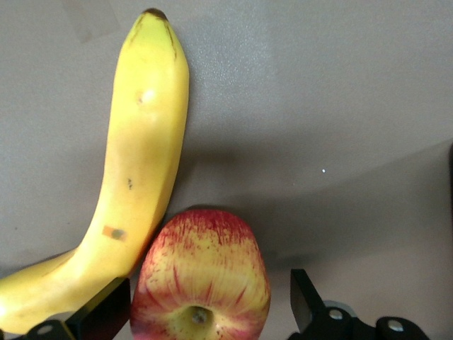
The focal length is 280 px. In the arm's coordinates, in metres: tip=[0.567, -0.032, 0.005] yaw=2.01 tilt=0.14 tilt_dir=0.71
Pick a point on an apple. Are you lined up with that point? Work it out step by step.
Apple: pixel (202, 280)
Spot straight below the gripper: (211, 276)
Gap right in the image ≈ -0.002 m
Gap up in the image ≈ 0.029 m
Image right, in the arm's axes = (cos(yaw), sin(yaw)) = (cos(2.01), sin(2.01)) = (-0.425, 0.905)
Image up, in the arm's axes = (-sin(yaw), cos(yaw)) = (-0.905, -0.425)
Move = gap right × image right + gap up × image up = -0.002 × (-0.425, 0.905) + 0.029 × (-0.905, -0.425) = (-0.025, -0.014) m
New position = tip + move = (0.567, -0.032) + (-0.025, -0.014) = (0.542, -0.046) m
Distance to move = √((-0.025)² + (-0.014)²) = 0.029 m
Lined up (within 0.02 m)? 0.029 ≥ 0.02, so no
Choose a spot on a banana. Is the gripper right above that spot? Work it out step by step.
Banana: pixel (138, 170)
Spot straight below the gripper: (211, 276)
Gap right in the image ≈ -0.033 m
Gap up in the image ≈ 0.069 m
Image right, in the arm's axes = (cos(yaw), sin(yaw)) = (cos(2.01), sin(2.01)) = (-0.425, 0.905)
Image up, in the arm's axes = (-sin(yaw), cos(yaw)) = (-0.905, -0.425)
Move = gap right × image right + gap up × image up = -0.033 × (-0.425, 0.905) + 0.069 × (-0.905, -0.425) = (-0.048, -0.059) m
New position = tip + move = (0.567, -0.032) + (-0.048, -0.059) = (0.519, -0.091) m
Distance to move = √((-0.048)² + (-0.059)²) = 0.076 m
Lined up (within 0.02 m)? 0.076 ≥ 0.02, so no
